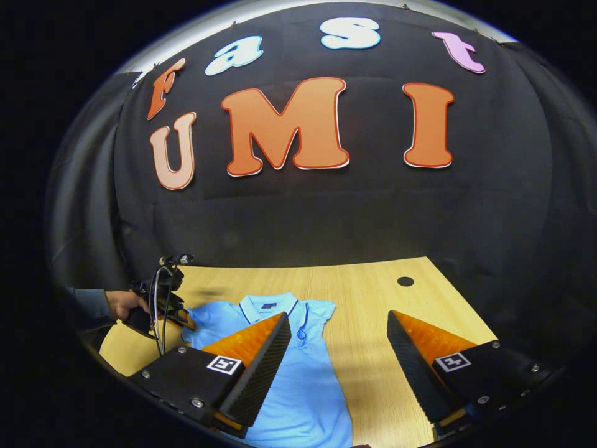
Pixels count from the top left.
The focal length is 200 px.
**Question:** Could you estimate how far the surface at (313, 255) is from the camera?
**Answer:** 63.6 cm.

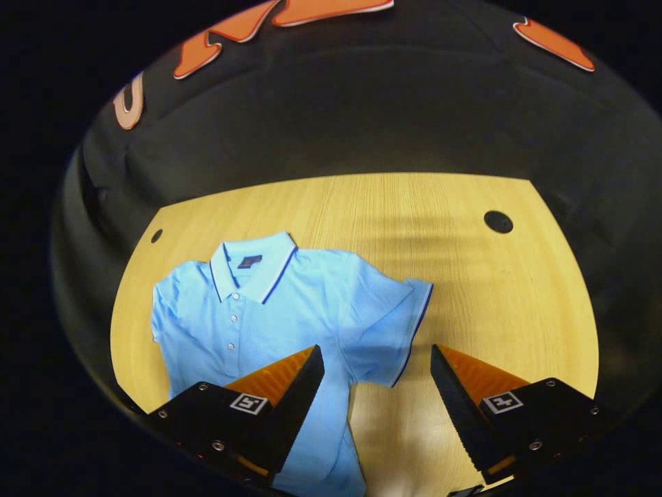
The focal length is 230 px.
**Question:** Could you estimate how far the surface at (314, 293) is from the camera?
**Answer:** 26.7 cm.

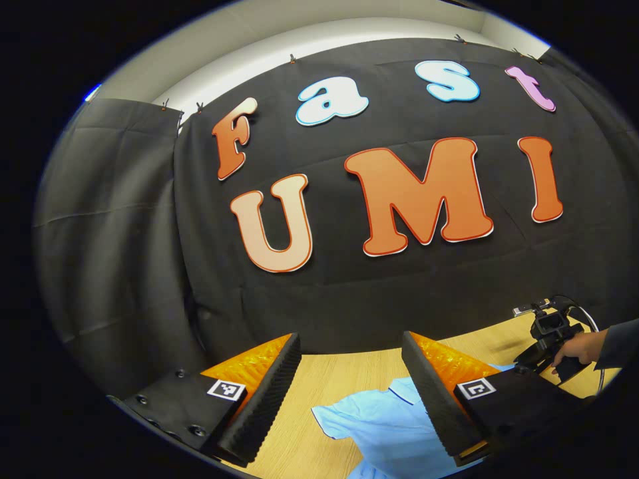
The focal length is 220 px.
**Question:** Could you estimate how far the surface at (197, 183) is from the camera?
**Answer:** 71.1 cm.

